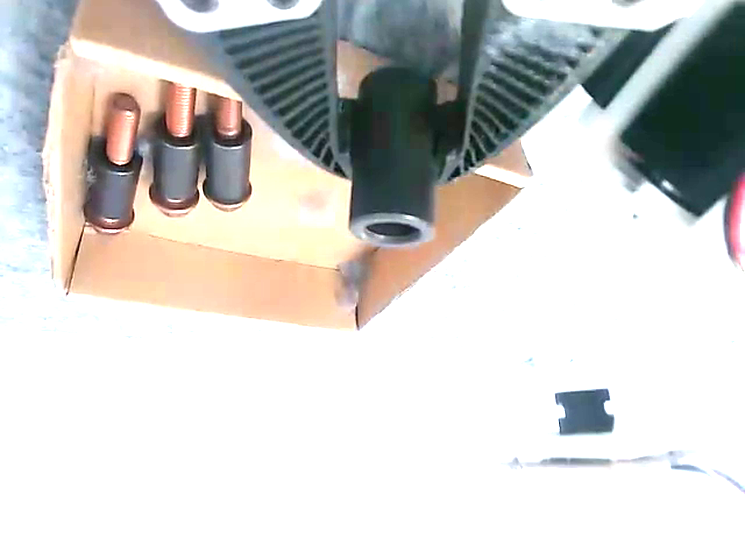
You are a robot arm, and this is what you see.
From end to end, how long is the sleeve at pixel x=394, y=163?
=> 39mm.
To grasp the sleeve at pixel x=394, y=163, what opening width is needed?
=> 18mm.
